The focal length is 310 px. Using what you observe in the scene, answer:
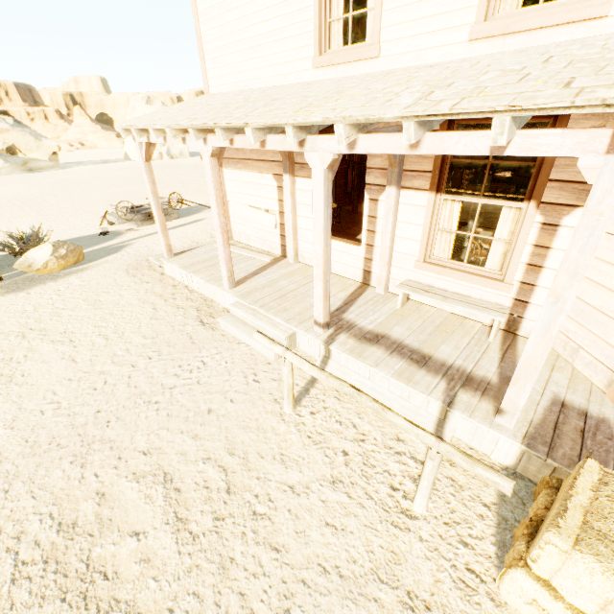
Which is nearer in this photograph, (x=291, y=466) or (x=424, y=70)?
(x=291, y=466)

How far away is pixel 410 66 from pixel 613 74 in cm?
296

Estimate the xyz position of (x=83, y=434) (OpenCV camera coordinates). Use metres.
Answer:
(-2.79, 1.59, 3.84)

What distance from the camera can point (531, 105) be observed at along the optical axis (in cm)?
194

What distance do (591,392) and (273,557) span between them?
3.98m

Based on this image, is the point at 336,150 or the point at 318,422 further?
the point at 318,422

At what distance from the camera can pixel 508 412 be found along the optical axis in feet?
10.5

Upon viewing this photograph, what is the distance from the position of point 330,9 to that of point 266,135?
2.89 meters

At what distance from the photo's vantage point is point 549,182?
376cm

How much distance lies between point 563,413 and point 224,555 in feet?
12.4

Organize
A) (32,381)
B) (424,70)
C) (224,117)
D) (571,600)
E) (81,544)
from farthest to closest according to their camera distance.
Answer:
(32,381)
(224,117)
(424,70)
(81,544)
(571,600)

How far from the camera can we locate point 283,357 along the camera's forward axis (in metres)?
3.54

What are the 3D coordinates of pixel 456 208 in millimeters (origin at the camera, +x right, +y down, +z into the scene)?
(2318, -1528, 4770)

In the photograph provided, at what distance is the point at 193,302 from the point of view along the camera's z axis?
6.68m

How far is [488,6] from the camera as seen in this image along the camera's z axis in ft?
11.7

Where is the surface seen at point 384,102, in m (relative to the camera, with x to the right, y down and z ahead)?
(0.72, -1.92, 2.88)

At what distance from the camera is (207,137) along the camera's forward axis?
4.81m

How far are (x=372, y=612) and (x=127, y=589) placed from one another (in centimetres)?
199

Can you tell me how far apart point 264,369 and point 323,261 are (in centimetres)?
193

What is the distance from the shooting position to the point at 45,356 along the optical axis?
5.19 metres

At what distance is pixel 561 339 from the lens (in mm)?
4207

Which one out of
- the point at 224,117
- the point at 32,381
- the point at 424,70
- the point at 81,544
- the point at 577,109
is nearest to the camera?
the point at 577,109

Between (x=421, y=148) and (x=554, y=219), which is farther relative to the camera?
(x=554, y=219)
